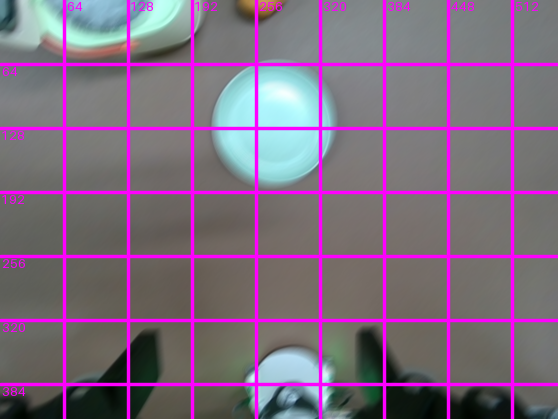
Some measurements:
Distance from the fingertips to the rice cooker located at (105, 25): 394 mm.
